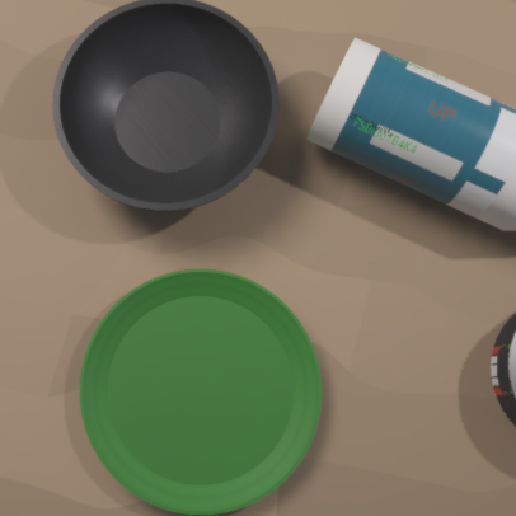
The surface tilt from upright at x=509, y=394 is 1°.
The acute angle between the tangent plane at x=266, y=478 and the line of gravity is 59°.
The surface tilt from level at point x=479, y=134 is 5°.
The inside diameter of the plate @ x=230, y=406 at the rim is 12.7 cm.
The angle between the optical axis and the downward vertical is 12°.
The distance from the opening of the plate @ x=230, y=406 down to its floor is 0.7 cm.
